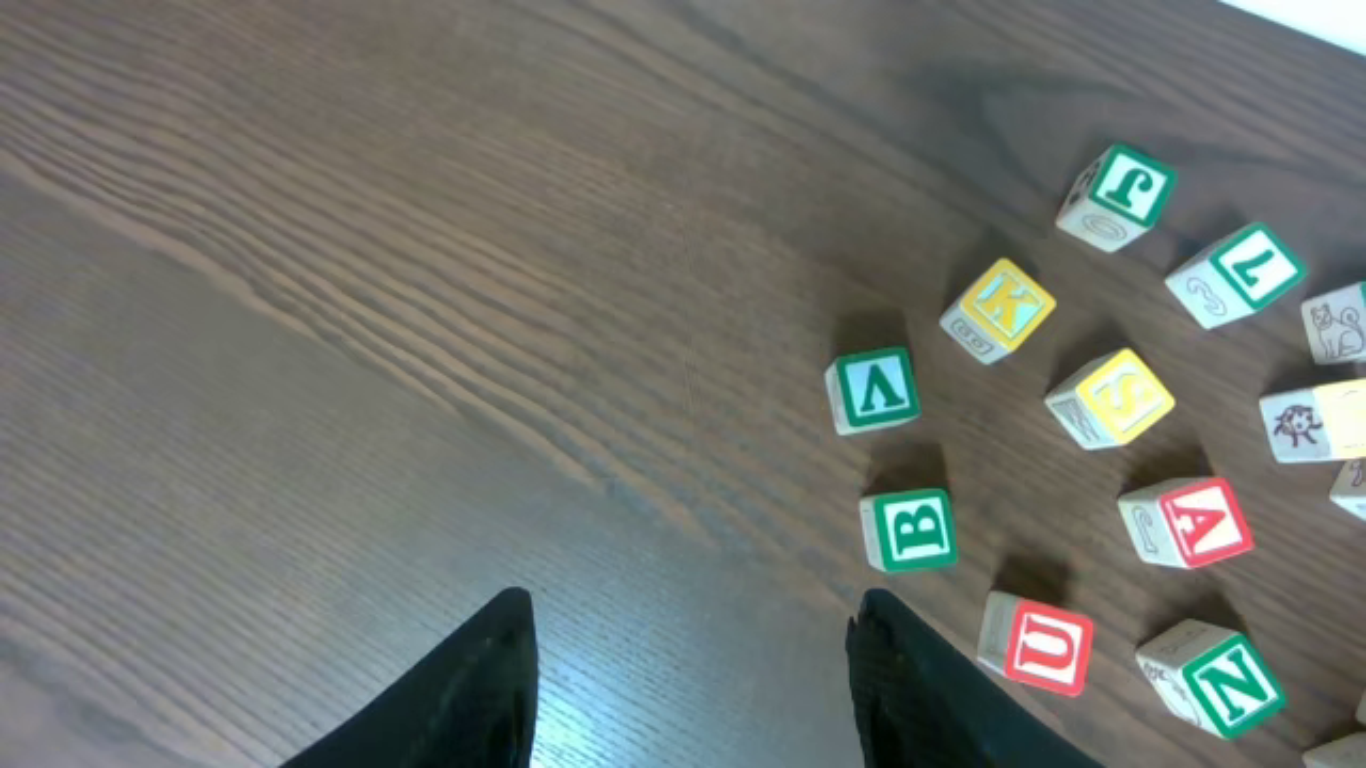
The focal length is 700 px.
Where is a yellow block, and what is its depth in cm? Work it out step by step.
Location: (1125, 397)
Edges: (1101, 367), (1149, 425)
Size in pixels = √((1149 − 1101)² + (425 − 367)²) = 75 px
Real size ≈ 3.0 cm
Depth = focal length × real size / size in pixels = 700 × 3.0 / 75 = 28.0 cm
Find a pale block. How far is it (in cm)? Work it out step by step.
Location: (1335, 310)
Edges: (1333, 293), (1333, 363)
Size in pixels = 363 − 293 = 70 px
Real size ≈ 3.1 cm
Depth = focal length × real size / size in pixels = 700 × 3.1 / 70 = 31.0 cm
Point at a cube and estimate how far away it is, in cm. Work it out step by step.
Location: (1004, 308)
Edges: (964, 346), (1031, 280)
Size in pixels = √((1031 − 964)² + (346 − 280)²) = 94 px
Real size ≈ 3.8 cm
Depth = focal length × real size / size in pixels = 700 × 3.8 / 94 = 28.3 cm
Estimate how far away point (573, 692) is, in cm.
30.1
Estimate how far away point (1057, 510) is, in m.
0.303
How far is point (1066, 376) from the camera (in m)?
0.313
